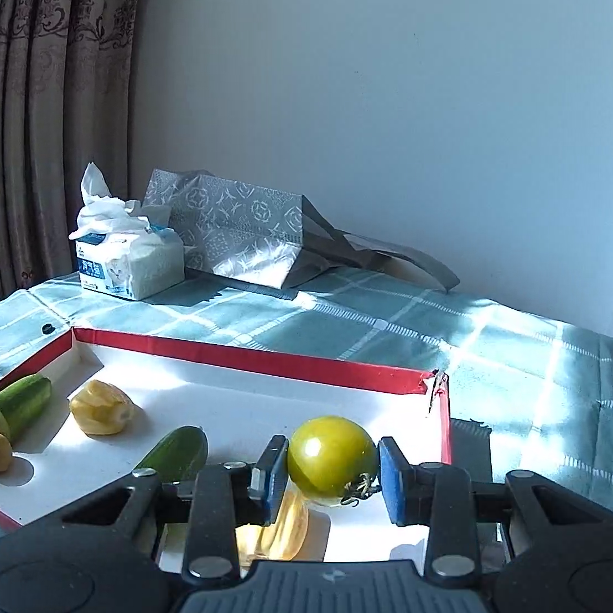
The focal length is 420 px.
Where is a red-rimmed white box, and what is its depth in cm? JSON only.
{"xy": [245, 396], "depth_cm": 30.2}
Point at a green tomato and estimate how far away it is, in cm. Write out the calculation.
Pixel: (328, 451)
Endpoints: (295, 483), (363, 429)
Size in pixels = √((363 - 295)² + (483 - 429)²) = 87 px
Physical size ≈ 2.8 cm
Depth = focal length · physical size / size in pixels = 420 · 2.8 / 87 = 13.5 cm
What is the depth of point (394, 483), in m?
0.102
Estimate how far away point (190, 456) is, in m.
0.211
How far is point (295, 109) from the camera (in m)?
0.731
